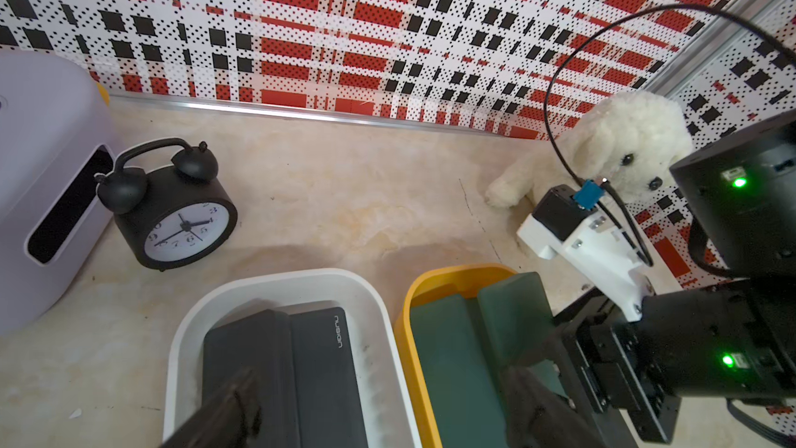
Input: Give me the in-plane correction for aiming the gripper at the black case seen at 331,418. Give it in inches. A rough figure will do.
Output: left by 2, down by 7
Input: Guess how far the black case seen at 331,418 is from the lens. Give it in inches. A rough figure will do. Number only.
Output: 10
Input: How much more forward travel do the fingers need to be level with the yellow bin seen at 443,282? Give it in inches. A rough figure will do. Number only.
Output: 8
Input: Compared with the jaws, is the yellow bin on the left or the right?
Output: right
